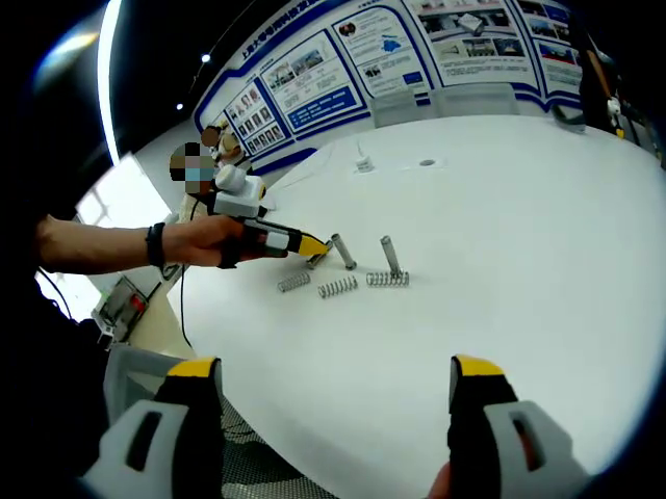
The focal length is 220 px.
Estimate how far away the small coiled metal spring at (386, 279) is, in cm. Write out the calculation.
Actual span ≈ 5.2 cm
Opposite edges: (366, 279), (408, 279)
Span in pixels = 408 - 366 = 42 px
Depth = focal length × actual span / span in pixels = 220 × 5.2 / 42 = 27.2 cm
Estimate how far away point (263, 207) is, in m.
0.651
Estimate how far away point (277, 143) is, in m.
2.885
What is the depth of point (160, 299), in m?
2.748
